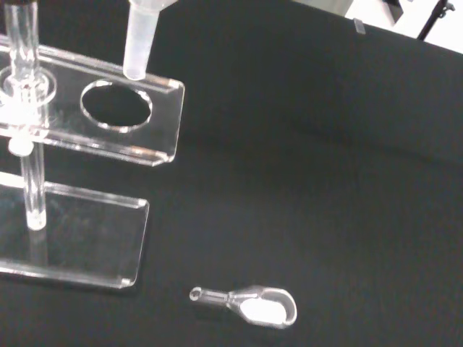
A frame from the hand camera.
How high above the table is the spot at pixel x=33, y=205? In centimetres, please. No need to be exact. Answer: 5 cm.
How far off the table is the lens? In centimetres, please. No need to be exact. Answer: 41 cm.
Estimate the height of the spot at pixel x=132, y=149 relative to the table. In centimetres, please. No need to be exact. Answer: 18 cm.
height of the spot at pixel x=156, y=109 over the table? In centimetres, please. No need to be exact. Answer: 19 cm.
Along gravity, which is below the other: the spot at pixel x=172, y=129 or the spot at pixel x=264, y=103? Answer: The spot at pixel x=264, y=103.
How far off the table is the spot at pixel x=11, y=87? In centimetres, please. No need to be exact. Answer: 19 cm.
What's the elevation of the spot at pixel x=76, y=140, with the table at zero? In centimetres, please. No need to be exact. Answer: 18 cm.
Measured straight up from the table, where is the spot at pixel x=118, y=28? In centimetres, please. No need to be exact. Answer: 0 cm.
